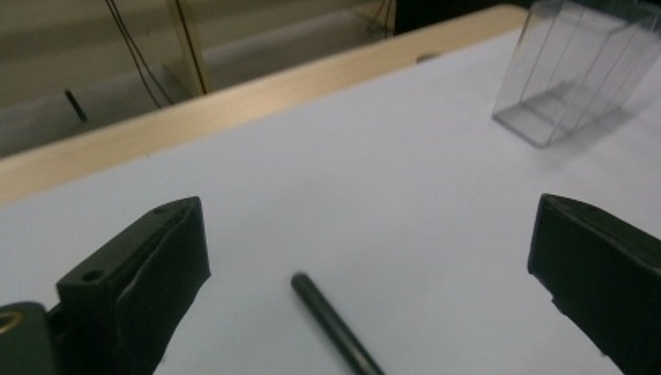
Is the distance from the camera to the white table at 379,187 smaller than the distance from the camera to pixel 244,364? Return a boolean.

false

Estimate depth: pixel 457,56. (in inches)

Approximately 16.2in.

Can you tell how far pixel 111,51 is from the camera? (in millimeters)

Close to 1147mm.

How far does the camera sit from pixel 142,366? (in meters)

0.065m, roughly.

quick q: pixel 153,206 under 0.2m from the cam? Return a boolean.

false

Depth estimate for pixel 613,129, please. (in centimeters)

Estimated at 31.7cm.

